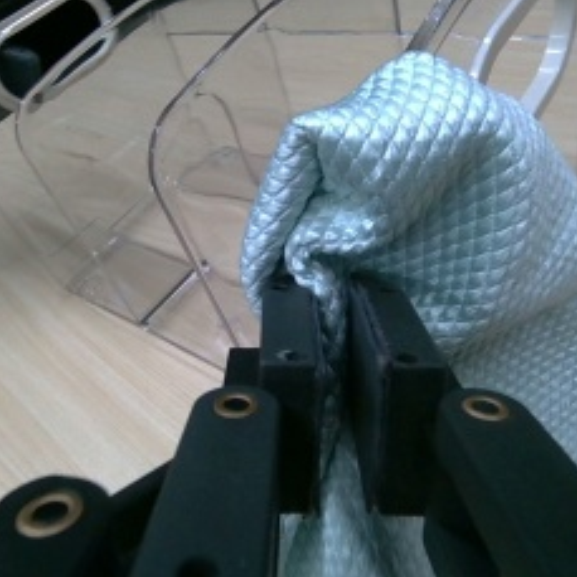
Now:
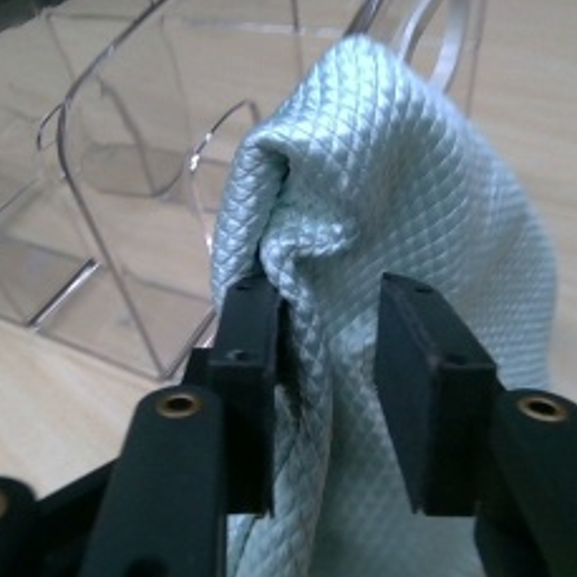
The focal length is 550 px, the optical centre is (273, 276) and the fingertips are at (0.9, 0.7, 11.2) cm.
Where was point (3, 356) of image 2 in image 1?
[119, 354]
